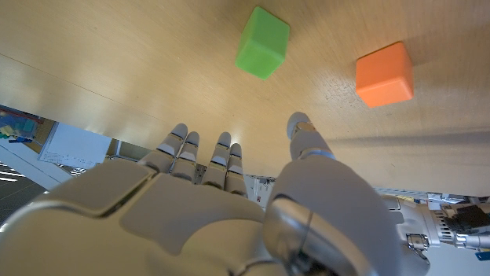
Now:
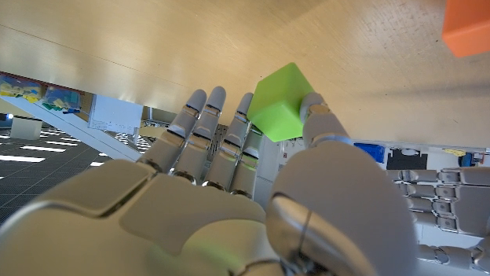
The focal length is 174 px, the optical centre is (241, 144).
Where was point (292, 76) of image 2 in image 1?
moved
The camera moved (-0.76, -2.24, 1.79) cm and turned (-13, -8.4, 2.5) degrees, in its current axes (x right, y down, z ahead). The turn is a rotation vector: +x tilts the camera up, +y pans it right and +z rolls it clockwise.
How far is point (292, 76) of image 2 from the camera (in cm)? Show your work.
Match in image 1: it moved, so can't triangulate
Estimated depth ≈ 14.8 cm
